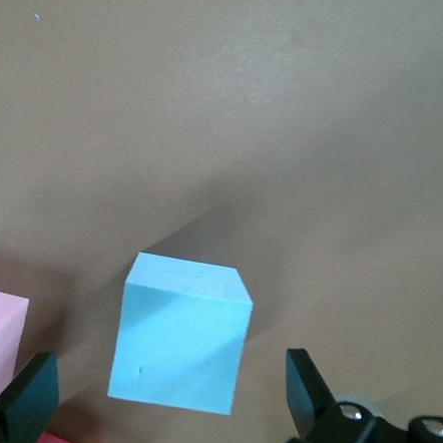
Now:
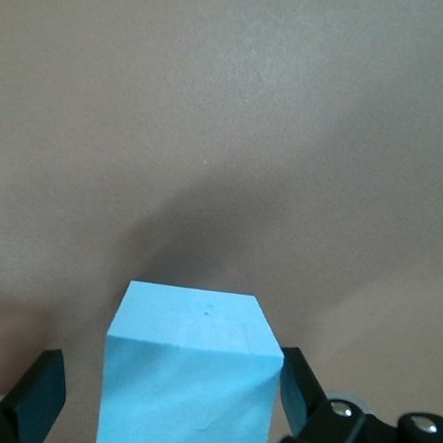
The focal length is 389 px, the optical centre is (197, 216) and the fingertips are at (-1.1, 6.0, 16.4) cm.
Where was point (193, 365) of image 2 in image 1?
[186, 306]
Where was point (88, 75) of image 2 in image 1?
[114, 90]
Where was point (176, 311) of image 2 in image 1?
[175, 273]
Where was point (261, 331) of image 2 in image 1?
[238, 288]
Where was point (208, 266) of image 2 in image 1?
[200, 243]
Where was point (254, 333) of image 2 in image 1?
[232, 289]
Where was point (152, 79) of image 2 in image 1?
[163, 95]
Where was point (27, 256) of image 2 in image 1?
[58, 229]
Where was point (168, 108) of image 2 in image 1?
[174, 119]
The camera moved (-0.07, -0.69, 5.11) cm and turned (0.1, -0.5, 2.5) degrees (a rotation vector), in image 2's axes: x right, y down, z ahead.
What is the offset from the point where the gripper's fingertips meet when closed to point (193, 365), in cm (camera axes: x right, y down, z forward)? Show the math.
Match in image 1: (186, 306)
Lens distortion: small
With the camera's turn undone = (186, 306) rotated by (-0.1, 0.5, -2.5) degrees = (193, 307)
Disparity in y = 307 - 365 = -58 px
Pixels from centre = 307 - 216 = 91 px
Depth = (focal length * move down - pixels from centre * move ahead) / disparity = (389 * (-0.69) - 91 * 5.11) / (-58) = (-268.41 - 465.01) / (-58) = -733.42 / (-58) = 12.6 cm
Right of the camera = (x - centre x) * depth / focal length = (193 - 197) * 12.6 / 389 = -0.1 cm
Down from the camera = (y - centre y) * depth / focal length = (365 - 216) * 12.6 / 389 = 4.8 cm
From the fingertips = (right, down, depth) - fingertips = (-0.1, 4.8, 12.6) - (-1.1, 6.0, 16.4) = (1.0, -1.2, -3.8) cm
Is that point where the fingertips would close? maybe
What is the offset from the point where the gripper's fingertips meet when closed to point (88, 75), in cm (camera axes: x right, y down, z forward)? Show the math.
Match in image 1: (114, 90)
Lens distortion: small
With the camera's turn undone = (114, 90) rotated by (-0.1, 0.5, -2.5) degrees = (112, 95)
Disparity in x = 112 - 88 = 24 px
Pixels from centre = 112 - 197 = -85 px
Depth = (focal length * move right - pixels from centre * move ahead) / disparity = (389 * (-0.07) - (-85) * 5.11) / 24 = (-27.23 - (-434.35)) / 24 = 407.12 / 24 = 17.0 cm
Right of the camera = (x - centre x) * depth / focal length = (88 - 197) * 17.0 / 389 = -4.8 cm
Down from the camera = (y - centre y) * depth / focal length = (75 - 216) * 17.0 / 389 = -6.2 cm
From the fingertips = (right, down, depth) - fingertips = (-4.8, -6.2, 17.0) - (-1.1, 6.0, 16.4) = (-3.7, -12.2, 0.6) cm
Is that point where the fingertips would close? no
